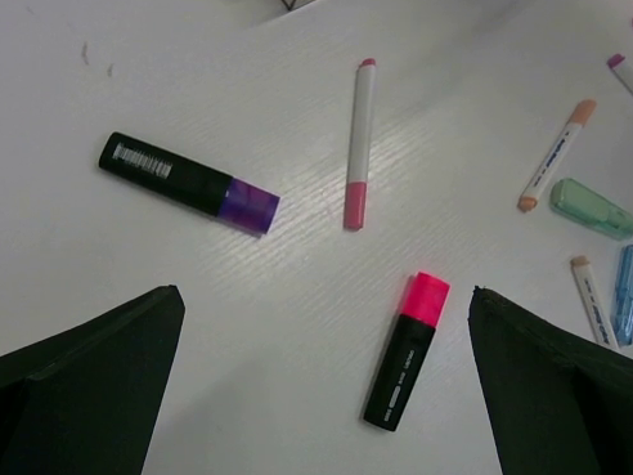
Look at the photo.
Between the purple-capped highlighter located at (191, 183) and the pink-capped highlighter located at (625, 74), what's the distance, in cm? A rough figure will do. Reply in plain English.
From the purple-capped highlighter located at (191, 183) to the pink-capped highlighter located at (625, 74) it is 39 cm.
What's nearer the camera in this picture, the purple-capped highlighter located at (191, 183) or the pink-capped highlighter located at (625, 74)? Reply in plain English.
Depth-wise, of the purple-capped highlighter located at (191, 183) and the pink-capped highlighter located at (625, 74), the nearer is the purple-capped highlighter.
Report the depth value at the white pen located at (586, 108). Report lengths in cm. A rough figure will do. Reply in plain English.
The white pen located at (586, 108) lies at roughly 43 cm from the camera.
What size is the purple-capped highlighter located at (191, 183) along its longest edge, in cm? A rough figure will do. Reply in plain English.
Based on the photo, the length of the purple-capped highlighter located at (191, 183) is estimated at 10 cm.
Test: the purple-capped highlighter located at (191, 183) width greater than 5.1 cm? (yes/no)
no
